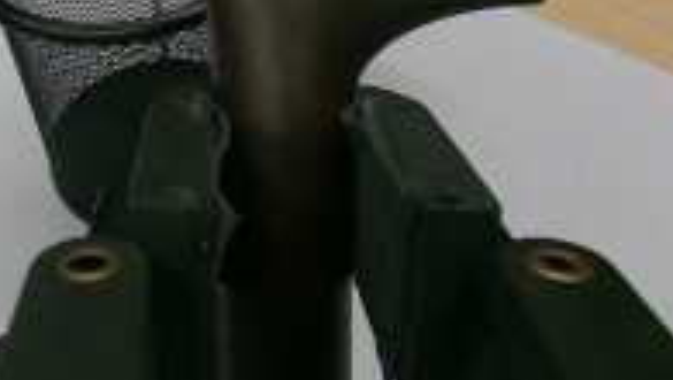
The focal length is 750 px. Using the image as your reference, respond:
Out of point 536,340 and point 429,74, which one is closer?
point 536,340

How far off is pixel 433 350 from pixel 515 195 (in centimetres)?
20.8

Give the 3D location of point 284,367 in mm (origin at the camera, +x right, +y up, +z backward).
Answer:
(-6, -19, -86)

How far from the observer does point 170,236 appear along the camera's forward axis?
0.216ft

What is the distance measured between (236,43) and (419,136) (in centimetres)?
2.2

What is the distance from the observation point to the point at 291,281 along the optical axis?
0.083 metres

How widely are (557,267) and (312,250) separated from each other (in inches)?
1.02

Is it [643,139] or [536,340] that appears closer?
[536,340]

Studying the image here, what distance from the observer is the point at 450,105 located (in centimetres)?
29.7

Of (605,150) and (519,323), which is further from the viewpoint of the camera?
(605,150)

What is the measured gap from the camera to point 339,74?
84 mm

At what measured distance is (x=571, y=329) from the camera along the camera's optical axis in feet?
0.199

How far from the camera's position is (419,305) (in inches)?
2.80

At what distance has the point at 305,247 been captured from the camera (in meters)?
0.083

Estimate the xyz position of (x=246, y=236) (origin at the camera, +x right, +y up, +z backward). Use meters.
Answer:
(-0.010, -0.005, -0.083)

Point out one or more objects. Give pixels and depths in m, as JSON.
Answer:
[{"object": "dark brown comb", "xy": [301, 19], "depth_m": 0.082}]

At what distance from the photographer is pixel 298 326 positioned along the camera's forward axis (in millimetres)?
85

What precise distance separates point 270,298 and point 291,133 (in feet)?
0.060
